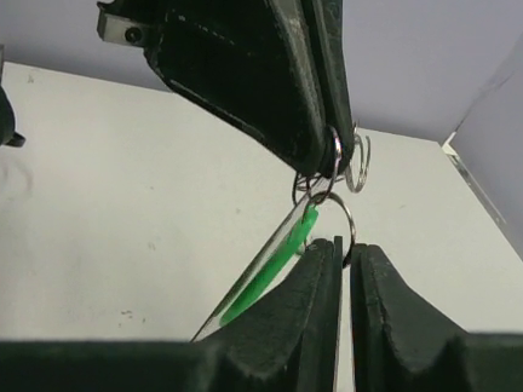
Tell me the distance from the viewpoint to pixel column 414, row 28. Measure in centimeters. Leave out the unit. 80.0
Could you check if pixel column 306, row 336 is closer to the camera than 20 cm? yep
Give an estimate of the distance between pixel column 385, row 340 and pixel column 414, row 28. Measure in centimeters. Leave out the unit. 80.7
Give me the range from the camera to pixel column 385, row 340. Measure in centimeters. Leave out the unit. 7.9
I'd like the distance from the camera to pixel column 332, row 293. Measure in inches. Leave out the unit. 4.6
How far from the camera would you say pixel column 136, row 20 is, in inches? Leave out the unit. 7.8
